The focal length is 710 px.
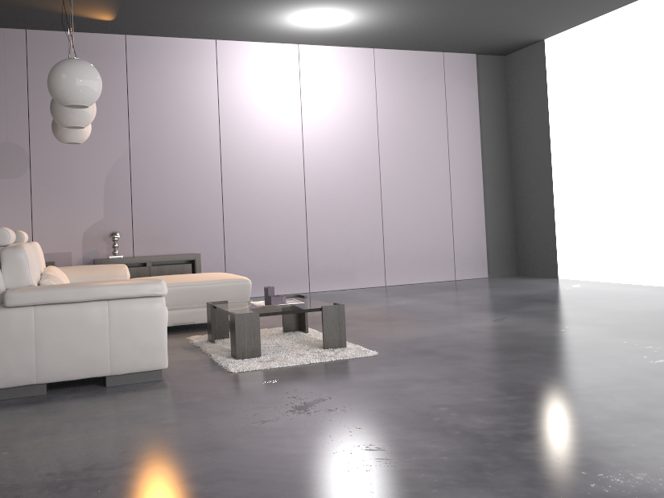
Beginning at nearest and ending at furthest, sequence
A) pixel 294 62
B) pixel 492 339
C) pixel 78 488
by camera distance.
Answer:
pixel 78 488, pixel 492 339, pixel 294 62

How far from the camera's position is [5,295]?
3589 mm

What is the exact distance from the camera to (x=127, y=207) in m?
7.84

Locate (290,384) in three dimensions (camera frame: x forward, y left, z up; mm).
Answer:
(3590, 206, -670)

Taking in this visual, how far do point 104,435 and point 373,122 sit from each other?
656cm

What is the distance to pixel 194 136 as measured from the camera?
8079mm

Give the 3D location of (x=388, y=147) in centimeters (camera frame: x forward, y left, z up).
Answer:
(892, -71, 128)

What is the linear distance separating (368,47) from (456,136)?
5.45 ft

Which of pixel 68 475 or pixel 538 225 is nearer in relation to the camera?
pixel 68 475

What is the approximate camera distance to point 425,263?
9.12 meters

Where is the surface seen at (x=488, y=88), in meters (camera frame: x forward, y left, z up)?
(9.45, -2.11, 2.16)

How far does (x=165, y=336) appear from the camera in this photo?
152 inches

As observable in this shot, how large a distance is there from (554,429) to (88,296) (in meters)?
2.36

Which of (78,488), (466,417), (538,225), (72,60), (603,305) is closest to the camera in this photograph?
(78,488)

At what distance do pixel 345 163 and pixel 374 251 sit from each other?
115 centimetres

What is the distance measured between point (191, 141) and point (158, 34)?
4.05ft

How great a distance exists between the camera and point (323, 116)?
28.3ft

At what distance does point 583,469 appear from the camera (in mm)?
2189

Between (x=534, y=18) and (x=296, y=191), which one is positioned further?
(x=296, y=191)

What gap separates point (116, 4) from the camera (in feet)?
22.1

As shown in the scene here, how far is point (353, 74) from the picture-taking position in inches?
344

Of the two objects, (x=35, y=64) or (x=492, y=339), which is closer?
(x=492, y=339)

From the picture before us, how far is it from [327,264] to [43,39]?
402cm
